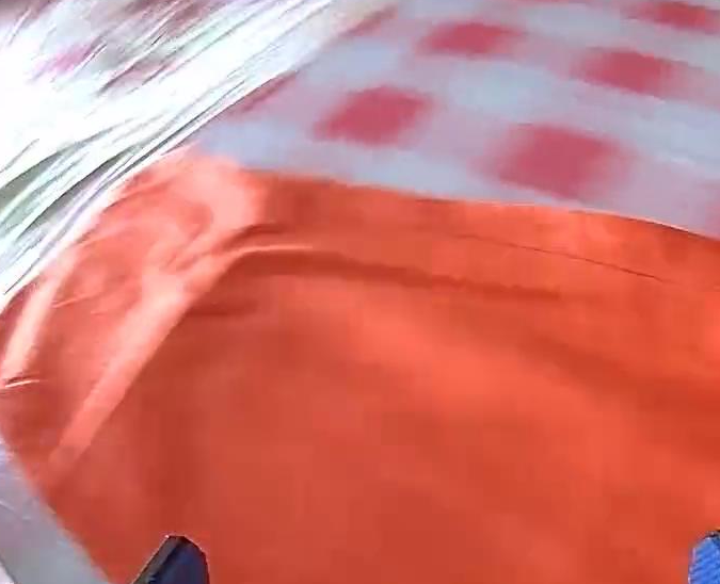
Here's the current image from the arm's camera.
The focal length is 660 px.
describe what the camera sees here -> A smooth orange-red fabric lies over a blurry red-and-white checked surface, with gripper tips at the bottom edge and a bright, streaky white area at the upper left.
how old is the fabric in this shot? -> Can't tell its age from a photo.
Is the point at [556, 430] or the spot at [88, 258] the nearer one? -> The point at [556, 430]
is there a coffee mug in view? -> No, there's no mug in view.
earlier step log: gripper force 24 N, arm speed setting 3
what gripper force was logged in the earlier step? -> The logged gripper force was 24 N.
